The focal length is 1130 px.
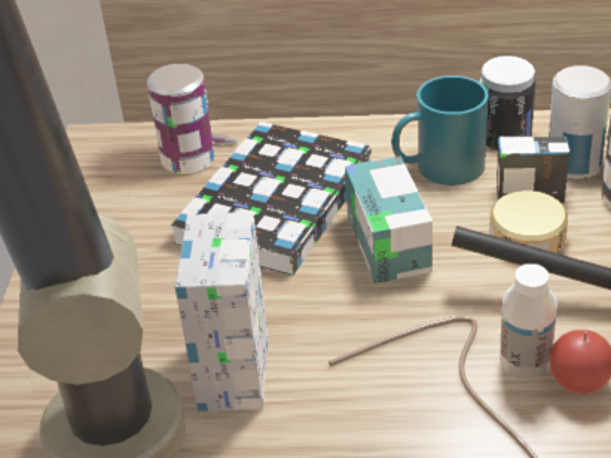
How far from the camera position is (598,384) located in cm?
103.4

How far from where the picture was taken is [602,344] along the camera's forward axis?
1037mm

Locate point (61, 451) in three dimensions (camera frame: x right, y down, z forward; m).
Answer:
(-0.214, 0.196, 1.011)

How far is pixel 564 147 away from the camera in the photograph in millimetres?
1246

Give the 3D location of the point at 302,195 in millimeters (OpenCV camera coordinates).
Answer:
(-3, -38, 1284)

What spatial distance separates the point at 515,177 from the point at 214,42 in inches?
25.54

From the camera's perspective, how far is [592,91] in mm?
1241

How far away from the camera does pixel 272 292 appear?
1203mm

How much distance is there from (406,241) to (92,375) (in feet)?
1.256

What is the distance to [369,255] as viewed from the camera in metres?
1.199

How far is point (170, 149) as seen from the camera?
4.438 feet

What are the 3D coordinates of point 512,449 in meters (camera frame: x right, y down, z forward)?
(0.187, 0.200, 1.017)

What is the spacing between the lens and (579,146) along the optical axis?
1.281 meters

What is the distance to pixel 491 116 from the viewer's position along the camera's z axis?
4.401 feet
